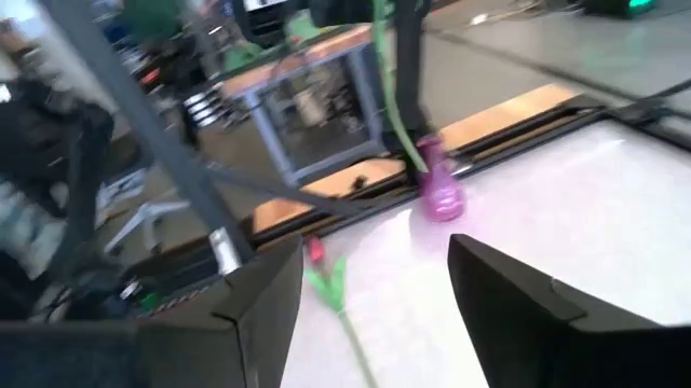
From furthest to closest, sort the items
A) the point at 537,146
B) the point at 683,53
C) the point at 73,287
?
the point at 683,53 > the point at 537,146 > the point at 73,287

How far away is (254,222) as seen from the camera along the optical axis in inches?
29.58

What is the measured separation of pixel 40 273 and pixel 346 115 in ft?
8.046

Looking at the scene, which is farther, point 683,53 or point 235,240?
point 683,53

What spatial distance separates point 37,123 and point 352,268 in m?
2.390

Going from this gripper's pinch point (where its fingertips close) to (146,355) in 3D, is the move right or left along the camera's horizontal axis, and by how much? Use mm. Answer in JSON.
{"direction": "left", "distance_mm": 30}

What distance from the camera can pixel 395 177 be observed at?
0.705 metres

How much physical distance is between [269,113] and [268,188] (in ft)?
4.627

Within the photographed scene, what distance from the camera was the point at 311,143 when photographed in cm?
233.8

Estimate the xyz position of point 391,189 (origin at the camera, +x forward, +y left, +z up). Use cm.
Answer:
(68.5, -9.2, 0.4)

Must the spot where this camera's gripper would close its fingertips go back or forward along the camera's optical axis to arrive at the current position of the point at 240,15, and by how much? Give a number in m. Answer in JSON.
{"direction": "forward", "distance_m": 0.174}

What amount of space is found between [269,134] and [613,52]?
2.424 m

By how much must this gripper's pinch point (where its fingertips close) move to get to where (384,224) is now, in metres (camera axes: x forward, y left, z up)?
(0.519, -0.062, -0.042)

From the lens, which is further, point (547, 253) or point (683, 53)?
point (683, 53)

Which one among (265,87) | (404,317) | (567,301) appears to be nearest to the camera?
(567,301)

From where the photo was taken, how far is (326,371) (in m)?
0.454

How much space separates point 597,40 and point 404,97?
2.908 meters

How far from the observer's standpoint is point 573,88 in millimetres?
2237

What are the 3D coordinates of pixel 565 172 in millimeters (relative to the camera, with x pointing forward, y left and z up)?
(581, -371, 30)

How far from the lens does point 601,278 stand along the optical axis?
16.91 inches

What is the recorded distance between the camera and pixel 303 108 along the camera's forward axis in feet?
9.296

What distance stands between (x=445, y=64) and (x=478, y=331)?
11.138 ft

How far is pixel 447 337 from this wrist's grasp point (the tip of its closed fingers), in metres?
0.385

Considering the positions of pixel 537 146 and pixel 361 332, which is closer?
pixel 361 332

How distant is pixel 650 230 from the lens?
457 mm

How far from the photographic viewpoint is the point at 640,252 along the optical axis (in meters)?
0.438

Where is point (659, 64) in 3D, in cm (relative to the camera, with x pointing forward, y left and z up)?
(213.9, -194.6, 78.4)
